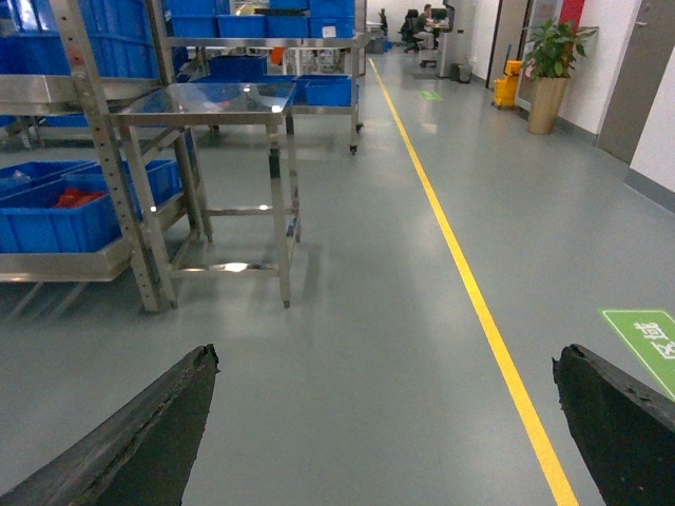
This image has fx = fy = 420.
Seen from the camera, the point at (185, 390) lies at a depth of 0.08 meters.
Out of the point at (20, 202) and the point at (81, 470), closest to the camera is the point at (81, 470).
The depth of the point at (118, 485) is 0.06 meters.
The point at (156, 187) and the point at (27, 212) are 0.64 meters apart.
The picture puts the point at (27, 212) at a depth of 1.34 meters.
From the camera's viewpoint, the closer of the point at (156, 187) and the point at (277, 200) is the point at (277, 200).
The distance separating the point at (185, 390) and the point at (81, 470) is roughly 0.02 meters.
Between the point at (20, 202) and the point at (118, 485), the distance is 1.88 meters.
